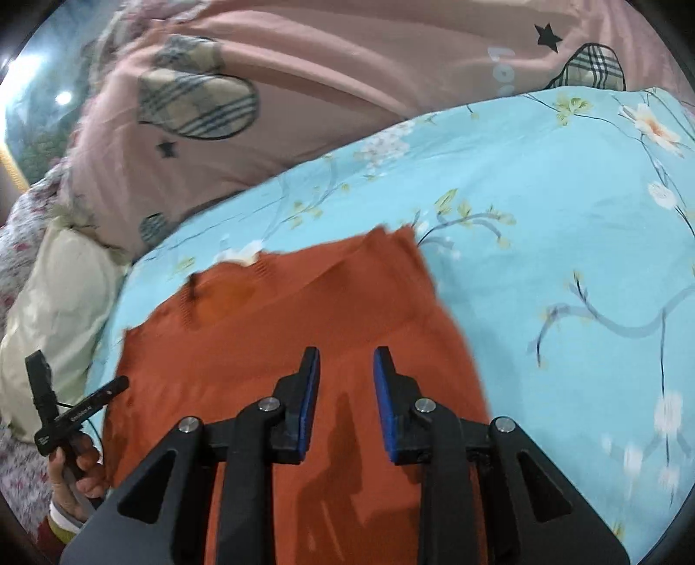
depth of the spot at x=527, y=364: 12.5 cm.
the spot at x=537, y=292 distance from lens: 14.2 cm.
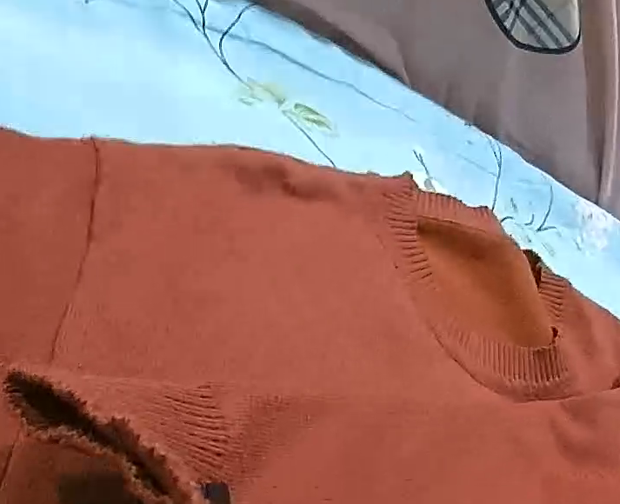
depth of the spot at x=368, y=440: 17.3 cm.
the spot at x=513, y=63 distance from lens: 41.8 cm.
